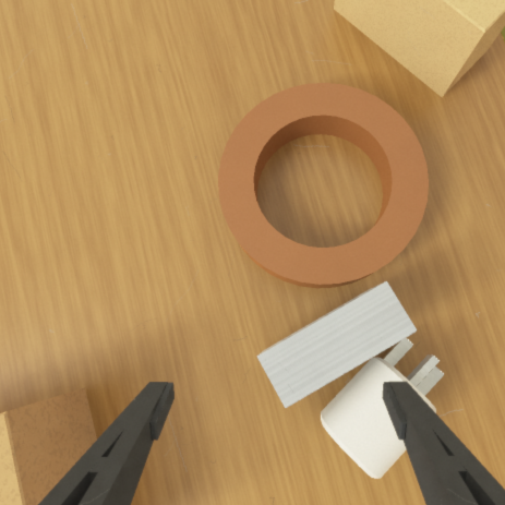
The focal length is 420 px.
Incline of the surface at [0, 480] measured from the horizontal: 0°
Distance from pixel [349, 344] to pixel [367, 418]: 3.6 cm
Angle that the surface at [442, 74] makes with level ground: 90°
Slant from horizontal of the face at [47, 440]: 90°
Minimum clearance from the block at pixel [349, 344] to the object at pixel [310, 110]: 0.7 cm
